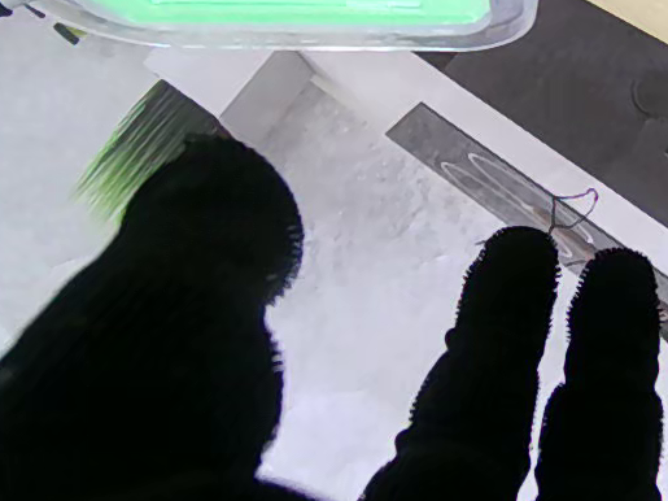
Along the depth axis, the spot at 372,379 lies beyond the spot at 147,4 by 10 inches.
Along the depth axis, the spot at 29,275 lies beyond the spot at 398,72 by 5 inches.
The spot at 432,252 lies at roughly 20 inches from the camera.
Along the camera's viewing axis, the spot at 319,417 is 21 inches out.
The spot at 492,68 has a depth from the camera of 20 inches.
